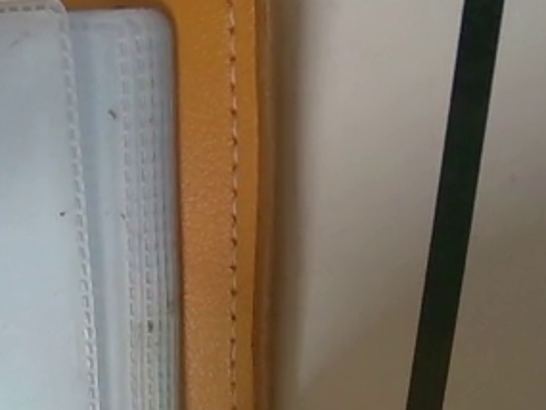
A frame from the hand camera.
The estimated distance from the stitched orange cover at column 217, row 213 to point column 439, row 45 is 3 cm.
The estimated distance from point column 142, row 2 to point column 161, row 242 is 3 cm.
The estimated distance from point column 347, row 232 to point column 282, row 363 is 2 cm.
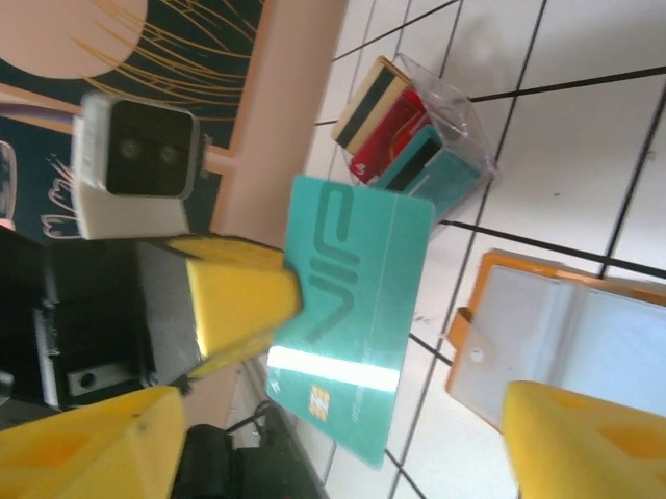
The estimated distance from point column 563, row 158 to point column 474, row 155 is 7 cm.
The estimated distance from point column 142, row 375 to point column 463, row 279 is 22 cm.
The estimated distance from point column 566, row 240 to point column 551, row 325 is 5 cm.
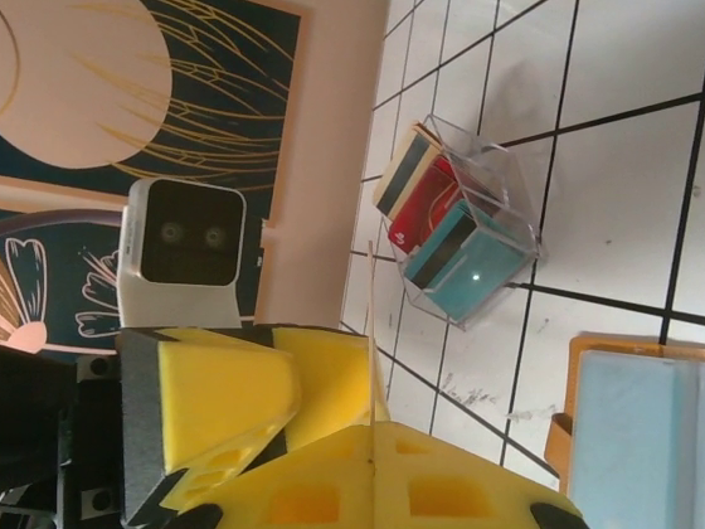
The estimated distance from point column 277, row 178 to point column 267, row 431 is 64 cm.
The estimated distance from point column 647, row 508 to point column 66, row 63 is 77 cm.
The estimated distance from point column 693, row 491 to point column 484, row 402 is 16 cm.
